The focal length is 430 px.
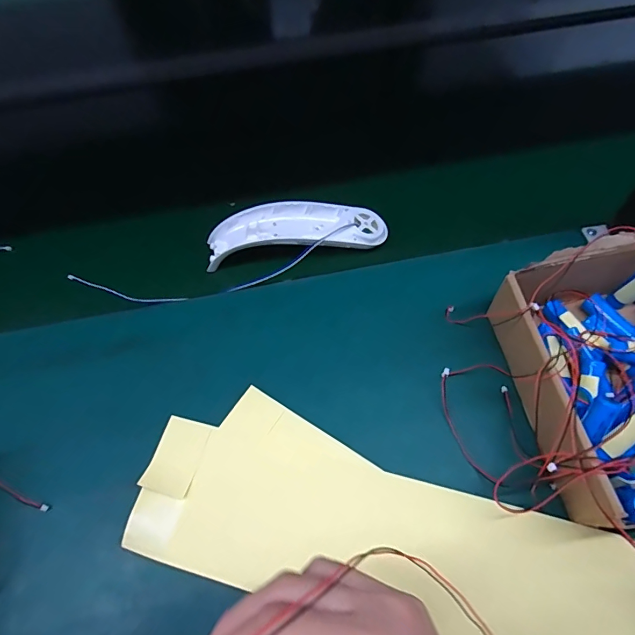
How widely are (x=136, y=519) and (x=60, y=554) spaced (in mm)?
69

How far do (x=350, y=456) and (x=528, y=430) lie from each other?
155 mm

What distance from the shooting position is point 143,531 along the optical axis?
1.139 feet

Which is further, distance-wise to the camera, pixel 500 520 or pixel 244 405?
pixel 244 405

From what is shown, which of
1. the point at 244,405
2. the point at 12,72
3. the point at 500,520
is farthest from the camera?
the point at 12,72

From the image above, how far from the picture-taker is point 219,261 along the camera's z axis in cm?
47.0

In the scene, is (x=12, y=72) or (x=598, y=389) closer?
(x=598, y=389)

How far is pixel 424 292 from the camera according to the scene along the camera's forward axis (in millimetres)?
443

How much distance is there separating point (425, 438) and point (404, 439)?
19mm

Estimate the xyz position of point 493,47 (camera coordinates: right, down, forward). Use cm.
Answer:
(50.0, -76.8, 121.9)

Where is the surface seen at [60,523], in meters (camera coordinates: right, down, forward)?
(-0.218, 0.175, 0.364)

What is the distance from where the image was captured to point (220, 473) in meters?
0.363

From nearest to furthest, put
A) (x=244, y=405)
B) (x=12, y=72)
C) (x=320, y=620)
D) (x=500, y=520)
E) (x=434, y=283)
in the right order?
(x=320, y=620) → (x=500, y=520) → (x=244, y=405) → (x=434, y=283) → (x=12, y=72)

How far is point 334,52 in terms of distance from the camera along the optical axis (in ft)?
2.235

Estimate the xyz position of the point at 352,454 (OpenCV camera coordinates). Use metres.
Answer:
(0.030, 0.115, 0.362)

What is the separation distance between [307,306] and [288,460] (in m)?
0.158

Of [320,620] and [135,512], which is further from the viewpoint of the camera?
[135,512]

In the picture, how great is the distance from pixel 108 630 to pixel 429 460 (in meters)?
0.286

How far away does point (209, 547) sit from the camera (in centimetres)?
34.2

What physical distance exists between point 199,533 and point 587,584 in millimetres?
300

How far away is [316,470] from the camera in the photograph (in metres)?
0.361

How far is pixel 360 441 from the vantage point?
1.324 ft

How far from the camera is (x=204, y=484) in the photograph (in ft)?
1.177
